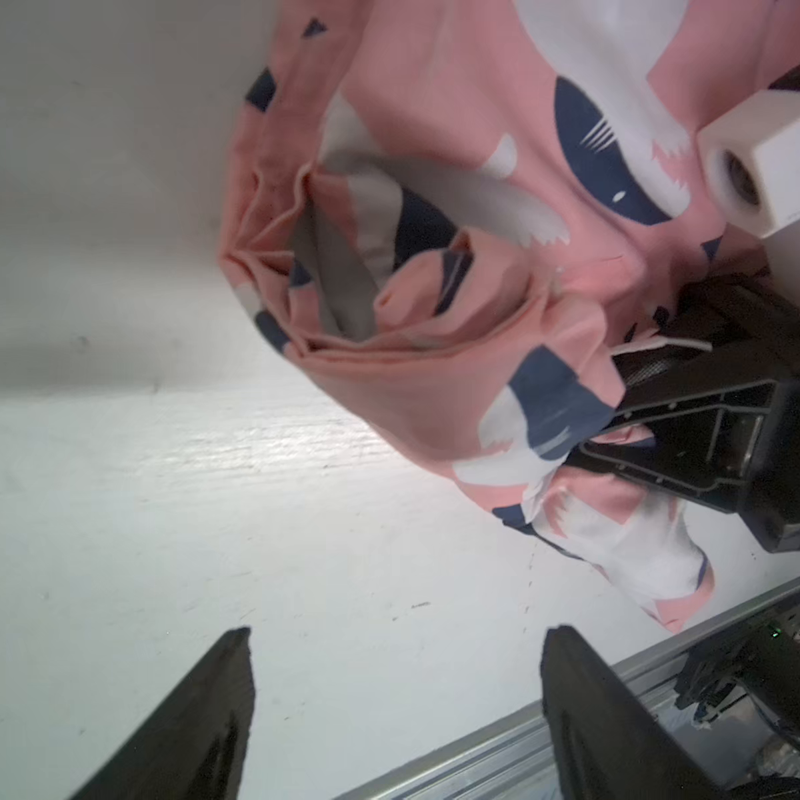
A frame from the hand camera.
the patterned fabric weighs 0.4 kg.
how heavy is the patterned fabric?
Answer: 0.4 kg
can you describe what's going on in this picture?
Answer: a crumpled patterned cloth is lying on a scuffed white surface, and a black robotic gripper on the right is pinching part of it. two dark fingertips poke in from the bottom edge, and a metal rail runs along the lower right.
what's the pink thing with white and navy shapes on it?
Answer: it's a bunched-up piece of printed fabric.
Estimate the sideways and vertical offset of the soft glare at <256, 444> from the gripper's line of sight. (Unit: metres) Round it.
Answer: Left by 0.05 m / up by 0.01 m
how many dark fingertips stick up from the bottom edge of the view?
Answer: two
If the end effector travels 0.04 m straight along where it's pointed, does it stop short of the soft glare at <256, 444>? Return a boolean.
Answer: True
